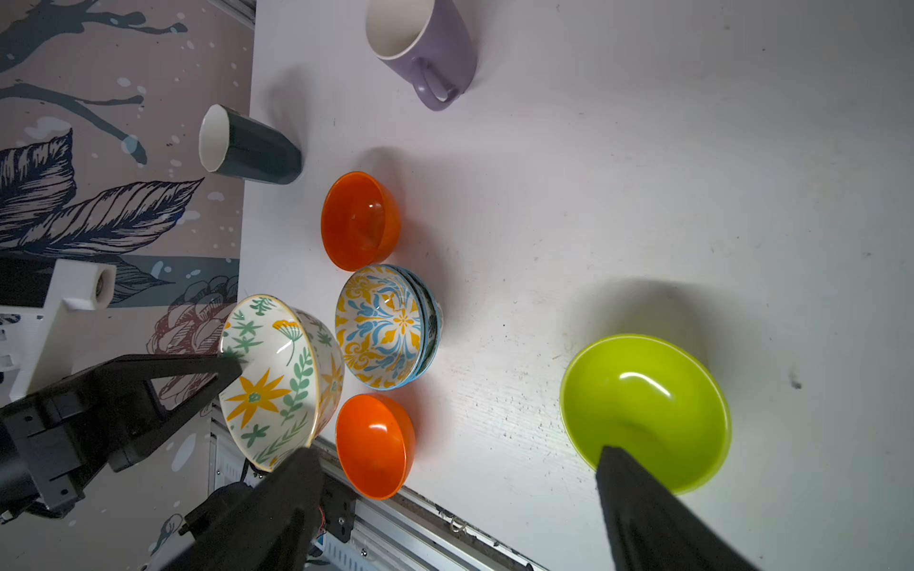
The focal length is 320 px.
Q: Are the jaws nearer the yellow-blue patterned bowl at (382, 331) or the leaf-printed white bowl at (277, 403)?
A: The leaf-printed white bowl
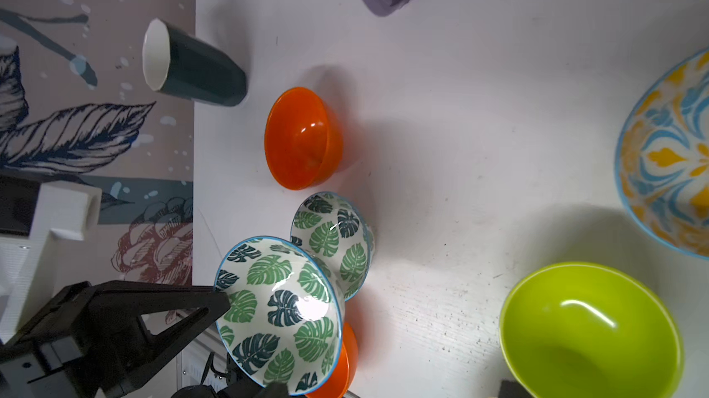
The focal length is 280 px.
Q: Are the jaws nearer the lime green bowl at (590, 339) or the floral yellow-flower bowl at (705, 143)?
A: The lime green bowl
